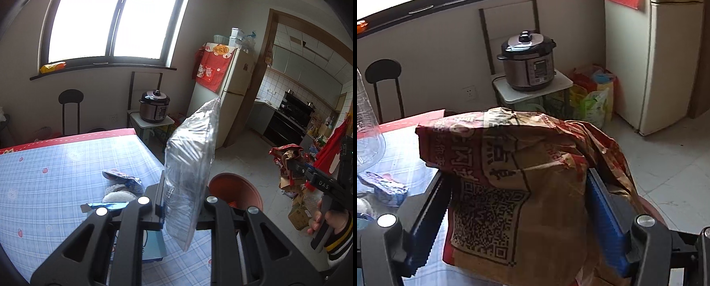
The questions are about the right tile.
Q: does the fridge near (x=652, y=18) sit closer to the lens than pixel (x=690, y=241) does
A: No.
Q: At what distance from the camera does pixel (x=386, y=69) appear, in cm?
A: ~108.2 cm.
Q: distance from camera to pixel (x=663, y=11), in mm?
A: ~1012 mm.
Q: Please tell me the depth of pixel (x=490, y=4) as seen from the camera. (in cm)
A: ~127.1 cm.
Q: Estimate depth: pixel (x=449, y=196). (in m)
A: ~0.108 m.
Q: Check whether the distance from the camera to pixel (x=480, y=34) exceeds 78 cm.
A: Yes.
